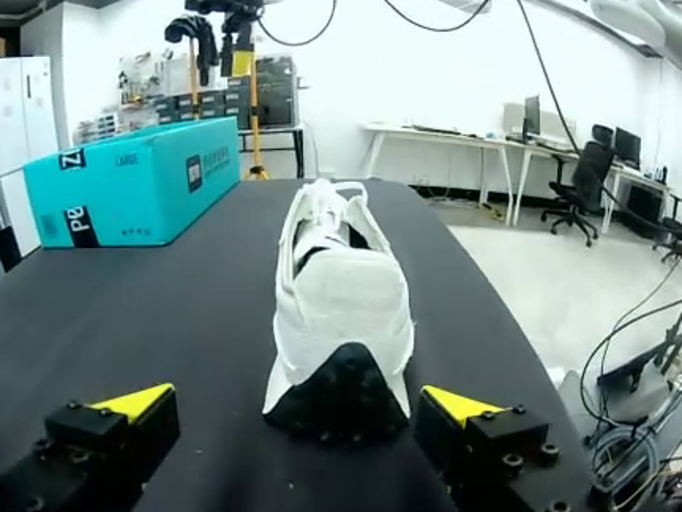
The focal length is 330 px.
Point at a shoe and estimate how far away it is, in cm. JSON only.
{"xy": [337, 301], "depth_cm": 14.4}
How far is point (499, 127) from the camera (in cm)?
275.3
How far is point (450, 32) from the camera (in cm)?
232.4
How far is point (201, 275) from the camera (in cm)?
36.5
